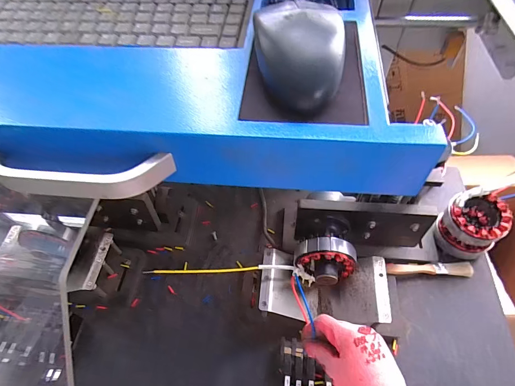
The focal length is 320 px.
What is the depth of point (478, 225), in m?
0.481
